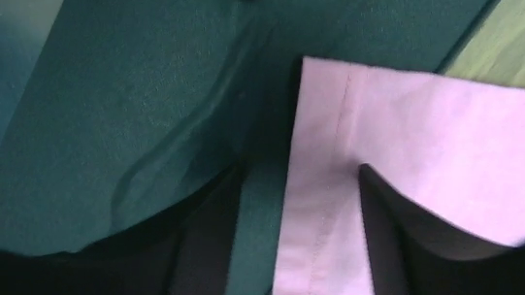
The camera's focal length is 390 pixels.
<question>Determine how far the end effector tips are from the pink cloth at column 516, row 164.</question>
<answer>That's about 3.4 inches.</answer>
